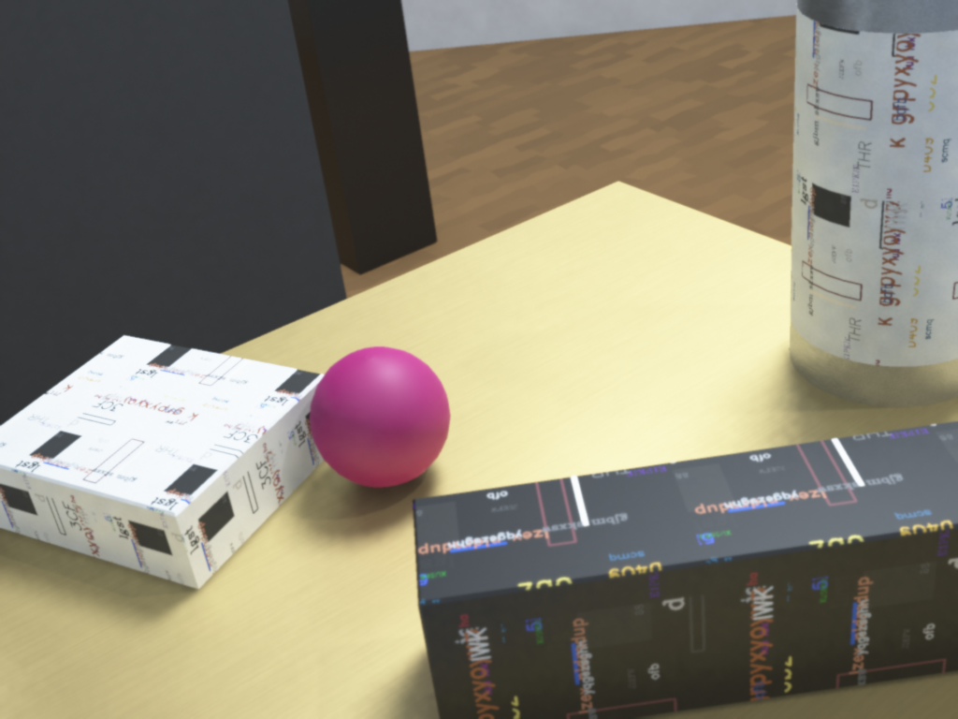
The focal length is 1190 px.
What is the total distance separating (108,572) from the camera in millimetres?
350

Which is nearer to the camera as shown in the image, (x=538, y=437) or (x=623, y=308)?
(x=538, y=437)

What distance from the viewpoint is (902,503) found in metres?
0.27

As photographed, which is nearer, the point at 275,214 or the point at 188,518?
the point at 188,518

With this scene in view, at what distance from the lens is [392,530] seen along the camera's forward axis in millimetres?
351

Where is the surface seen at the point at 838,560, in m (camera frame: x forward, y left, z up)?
(0.260, -0.078, -0.044)

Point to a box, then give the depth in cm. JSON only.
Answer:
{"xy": [158, 457], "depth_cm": 34.8}

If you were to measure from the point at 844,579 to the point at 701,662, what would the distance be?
0.04 m

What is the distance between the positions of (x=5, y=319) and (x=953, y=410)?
1.880 ft

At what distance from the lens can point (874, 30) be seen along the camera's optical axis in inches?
12.47

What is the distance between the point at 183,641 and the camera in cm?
32.1

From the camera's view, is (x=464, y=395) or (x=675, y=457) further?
(x=464, y=395)

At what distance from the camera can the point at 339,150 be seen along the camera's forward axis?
1866 mm

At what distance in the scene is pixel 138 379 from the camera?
1.271 ft

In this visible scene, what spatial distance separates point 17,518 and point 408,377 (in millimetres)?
129

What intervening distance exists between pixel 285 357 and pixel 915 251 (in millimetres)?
224

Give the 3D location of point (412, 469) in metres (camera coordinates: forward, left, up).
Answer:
(0.353, 0.020, -0.033)

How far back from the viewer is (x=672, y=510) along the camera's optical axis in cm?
27.3
